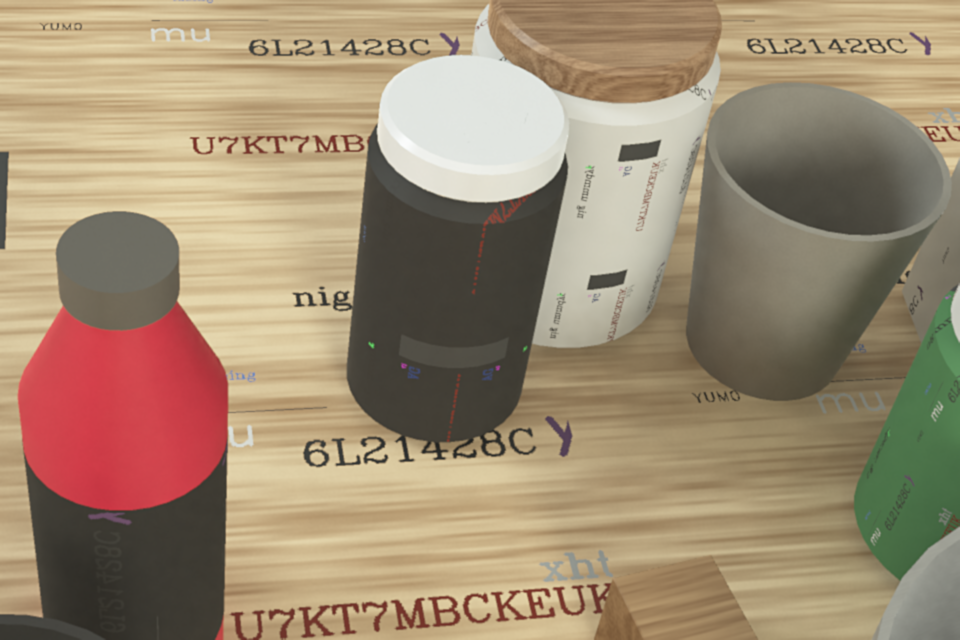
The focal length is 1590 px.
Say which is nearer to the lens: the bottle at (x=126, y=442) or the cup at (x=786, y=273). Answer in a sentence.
Between the bottle at (x=126, y=442) and the cup at (x=786, y=273), the one closer to the camera is the bottle.
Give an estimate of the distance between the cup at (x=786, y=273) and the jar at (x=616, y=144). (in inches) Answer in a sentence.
The 3D distance between the cup at (x=786, y=273) and the jar at (x=616, y=144) comes to 3.0 in.
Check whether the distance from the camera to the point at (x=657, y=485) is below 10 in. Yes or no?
no
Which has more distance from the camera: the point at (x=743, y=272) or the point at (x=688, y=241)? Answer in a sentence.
Measured from the camera, the farther of the point at (x=688, y=241) and the point at (x=743, y=272) is the point at (x=688, y=241).
